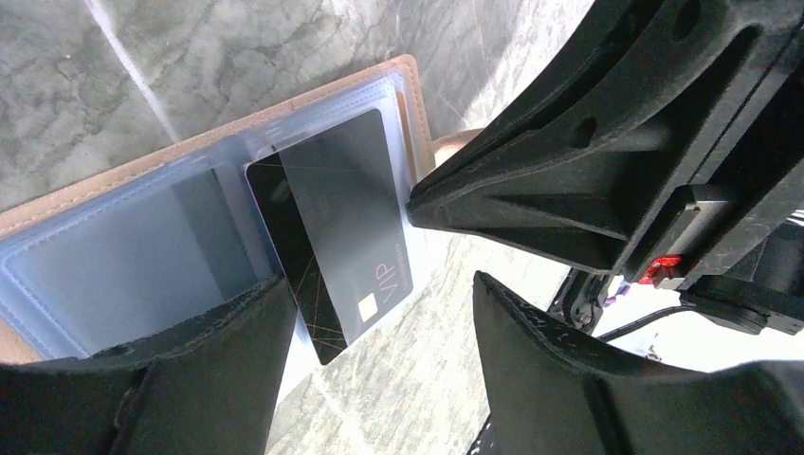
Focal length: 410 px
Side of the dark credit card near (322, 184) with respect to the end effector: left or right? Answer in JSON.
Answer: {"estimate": "left"}
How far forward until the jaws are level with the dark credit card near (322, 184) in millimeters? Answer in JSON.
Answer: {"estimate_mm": 18}
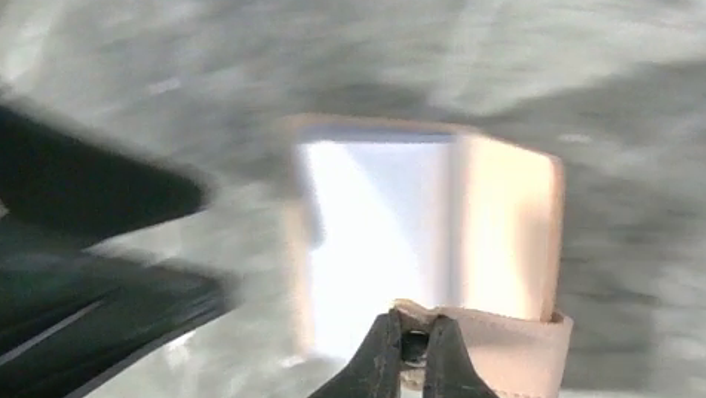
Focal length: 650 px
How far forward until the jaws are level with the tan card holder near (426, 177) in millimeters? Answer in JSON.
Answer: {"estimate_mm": 83}
